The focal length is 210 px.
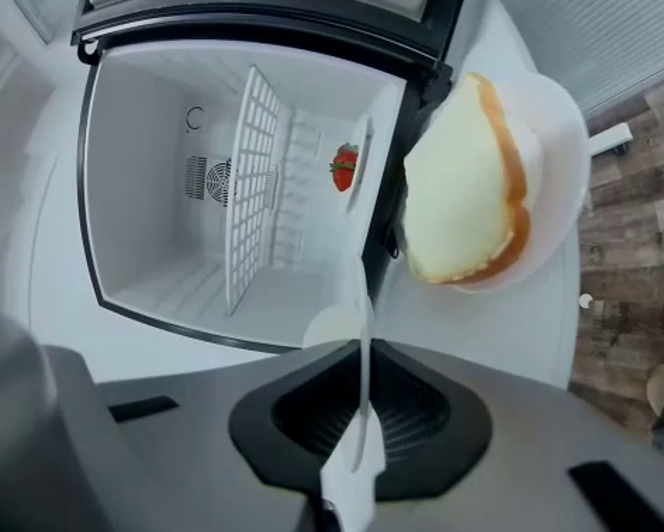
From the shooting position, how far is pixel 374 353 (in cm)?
10.2

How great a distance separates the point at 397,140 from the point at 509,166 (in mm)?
157

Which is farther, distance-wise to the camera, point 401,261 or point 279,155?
point 279,155

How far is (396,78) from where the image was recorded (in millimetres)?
169

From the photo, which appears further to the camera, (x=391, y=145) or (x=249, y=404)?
(x=391, y=145)

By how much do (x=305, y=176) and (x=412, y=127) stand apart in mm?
262

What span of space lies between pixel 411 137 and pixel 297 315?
328 millimetres

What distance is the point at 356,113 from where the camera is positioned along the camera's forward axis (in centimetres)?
30.1

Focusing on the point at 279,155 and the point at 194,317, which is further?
the point at 279,155

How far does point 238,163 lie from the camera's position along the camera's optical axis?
25.3 centimetres

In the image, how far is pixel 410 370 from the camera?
0.249 ft

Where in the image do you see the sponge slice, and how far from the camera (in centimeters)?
[463,185], 10.0 centimeters

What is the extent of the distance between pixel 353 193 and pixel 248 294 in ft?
0.894

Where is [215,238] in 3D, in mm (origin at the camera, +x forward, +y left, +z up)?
(467, 266, 57)

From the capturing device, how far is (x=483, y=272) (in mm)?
89

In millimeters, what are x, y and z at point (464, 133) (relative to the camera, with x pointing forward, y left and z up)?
(98, -80, 82)

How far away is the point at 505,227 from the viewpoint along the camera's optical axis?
73 mm

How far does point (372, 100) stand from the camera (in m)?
0.229
